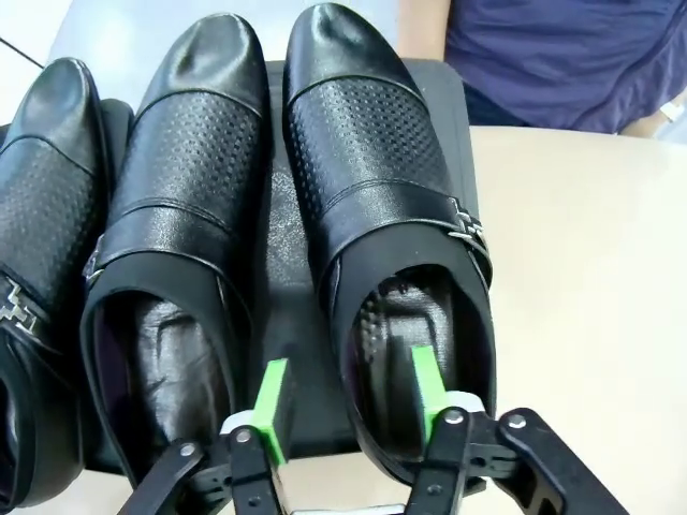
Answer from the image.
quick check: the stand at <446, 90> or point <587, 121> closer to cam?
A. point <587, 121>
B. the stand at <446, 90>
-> B
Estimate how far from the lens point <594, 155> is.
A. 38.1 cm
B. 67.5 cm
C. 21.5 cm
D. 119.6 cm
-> A
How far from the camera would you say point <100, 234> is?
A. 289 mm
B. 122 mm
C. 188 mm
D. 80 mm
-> C
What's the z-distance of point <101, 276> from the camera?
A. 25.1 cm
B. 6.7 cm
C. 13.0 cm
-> C
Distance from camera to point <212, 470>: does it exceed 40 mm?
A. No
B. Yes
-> B
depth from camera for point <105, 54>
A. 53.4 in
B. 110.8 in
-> A
